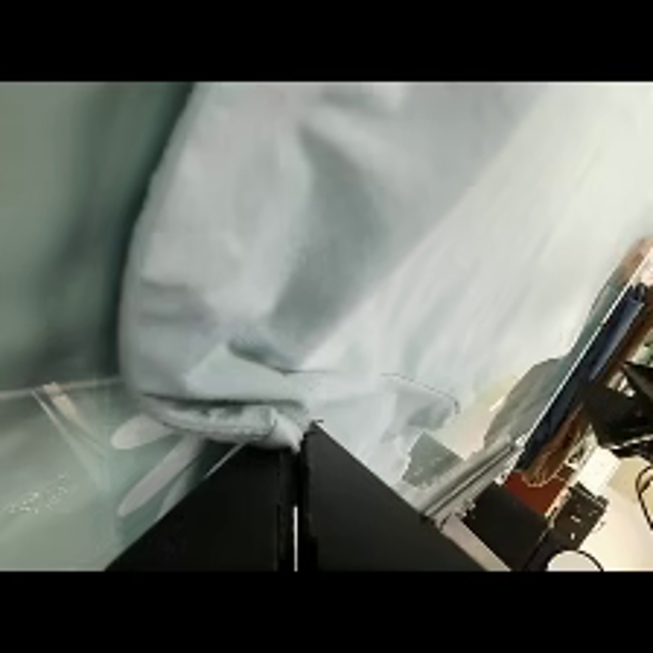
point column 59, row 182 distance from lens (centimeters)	10.8
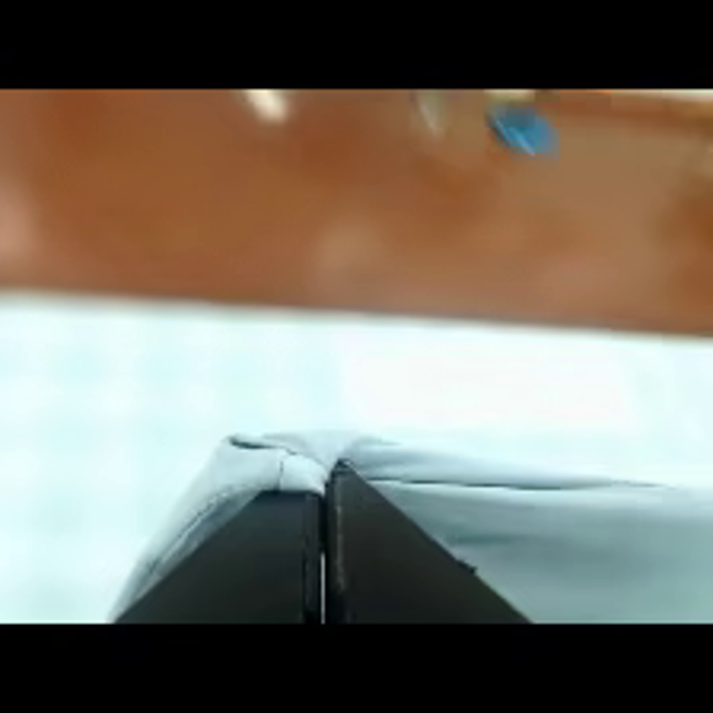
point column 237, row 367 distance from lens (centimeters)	71.8
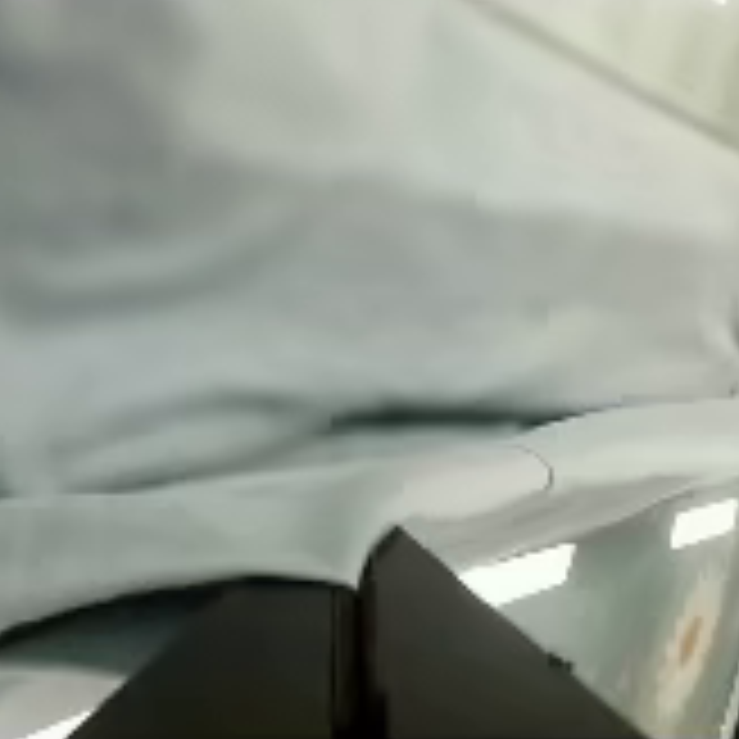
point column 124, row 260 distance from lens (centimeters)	26.0
